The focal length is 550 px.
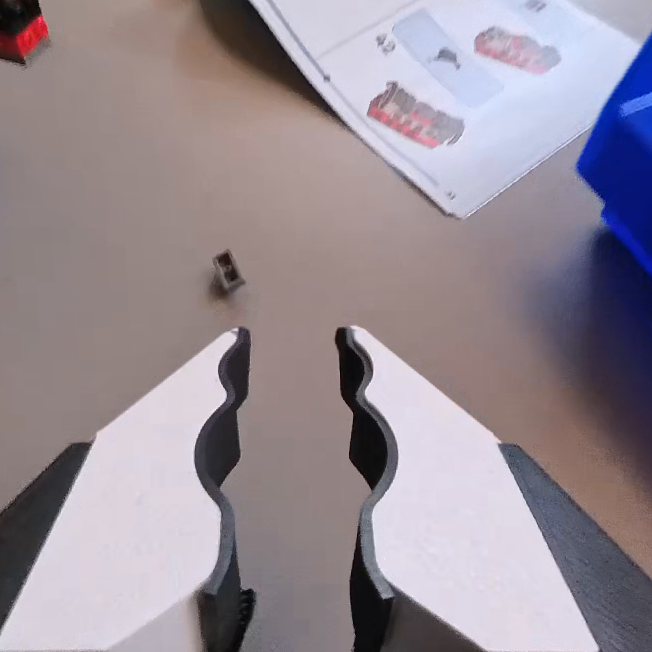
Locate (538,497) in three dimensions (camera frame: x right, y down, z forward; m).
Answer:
(0.033, 0.028, 0.085)

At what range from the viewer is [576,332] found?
20.0 centimetres

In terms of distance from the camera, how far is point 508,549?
0.07 metres

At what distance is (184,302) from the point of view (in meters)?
0.21

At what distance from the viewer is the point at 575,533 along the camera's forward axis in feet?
0.26

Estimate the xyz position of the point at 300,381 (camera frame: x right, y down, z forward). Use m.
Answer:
(-0.009, 0.022, 0.191)

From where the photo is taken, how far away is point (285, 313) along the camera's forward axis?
20.4cm

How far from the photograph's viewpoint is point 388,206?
0.748 feet

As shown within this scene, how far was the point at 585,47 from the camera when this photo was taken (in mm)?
269

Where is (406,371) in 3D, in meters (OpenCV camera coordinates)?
(0.017, 0.011, 0.116)

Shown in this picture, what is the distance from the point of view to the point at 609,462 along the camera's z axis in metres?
0.18

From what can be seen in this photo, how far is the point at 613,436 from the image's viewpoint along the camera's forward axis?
0.594 feet
